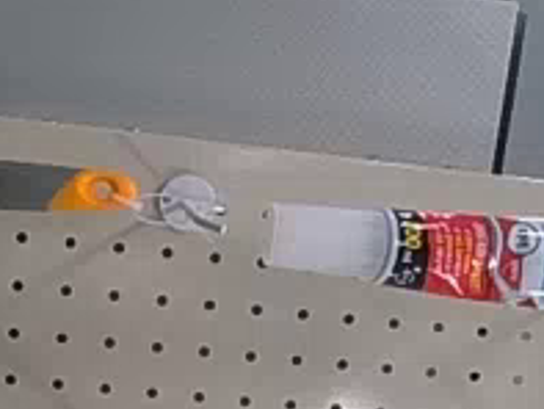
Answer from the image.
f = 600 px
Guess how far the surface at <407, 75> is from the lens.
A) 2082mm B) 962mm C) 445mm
C
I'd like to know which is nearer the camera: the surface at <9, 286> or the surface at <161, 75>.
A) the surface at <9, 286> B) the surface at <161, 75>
A
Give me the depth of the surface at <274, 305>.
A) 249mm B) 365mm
B
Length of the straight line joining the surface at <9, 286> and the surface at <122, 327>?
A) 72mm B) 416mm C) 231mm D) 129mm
A
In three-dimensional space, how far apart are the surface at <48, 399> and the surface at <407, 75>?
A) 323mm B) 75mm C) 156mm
A
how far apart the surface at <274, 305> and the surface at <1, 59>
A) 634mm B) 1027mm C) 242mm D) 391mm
C
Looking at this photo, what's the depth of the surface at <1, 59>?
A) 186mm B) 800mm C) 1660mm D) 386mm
D
